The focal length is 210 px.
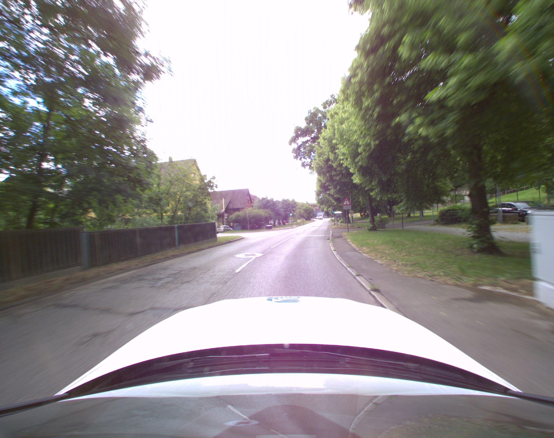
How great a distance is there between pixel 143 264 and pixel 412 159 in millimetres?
10209

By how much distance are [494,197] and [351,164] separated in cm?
427

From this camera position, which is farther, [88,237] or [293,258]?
[293,258]

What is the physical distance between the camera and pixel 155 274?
5932mm

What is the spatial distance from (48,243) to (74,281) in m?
1.01

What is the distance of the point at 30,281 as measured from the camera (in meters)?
4.37

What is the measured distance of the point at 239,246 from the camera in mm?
12594

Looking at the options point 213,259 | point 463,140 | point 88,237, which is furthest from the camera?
point 213,259

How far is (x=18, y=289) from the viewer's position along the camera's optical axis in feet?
13.3

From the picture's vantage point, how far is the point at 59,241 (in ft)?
16.2

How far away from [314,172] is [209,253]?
33.0 feet

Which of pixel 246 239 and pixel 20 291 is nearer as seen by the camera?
pixel 20 291

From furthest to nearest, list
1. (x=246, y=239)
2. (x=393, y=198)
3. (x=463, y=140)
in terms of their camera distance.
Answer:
(x=246, y=239) → (x=393, y=198) → (x=463, y=140)

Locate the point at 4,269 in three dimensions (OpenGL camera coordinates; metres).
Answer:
(-5.33, -0.98, -4.01)

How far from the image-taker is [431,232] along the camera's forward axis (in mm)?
14491

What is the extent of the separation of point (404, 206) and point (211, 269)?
8347 millimetres

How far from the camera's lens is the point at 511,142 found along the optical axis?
19.4 ft

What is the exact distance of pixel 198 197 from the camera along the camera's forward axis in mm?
15159

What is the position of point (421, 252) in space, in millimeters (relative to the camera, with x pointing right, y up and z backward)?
(4775, -1158, -7057)

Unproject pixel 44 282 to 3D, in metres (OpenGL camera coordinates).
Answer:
(-5.12, -1.39, -4.50)

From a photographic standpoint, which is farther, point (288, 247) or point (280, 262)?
point (288, 247)

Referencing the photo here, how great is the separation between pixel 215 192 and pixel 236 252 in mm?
7607

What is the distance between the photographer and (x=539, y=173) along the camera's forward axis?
3.73m
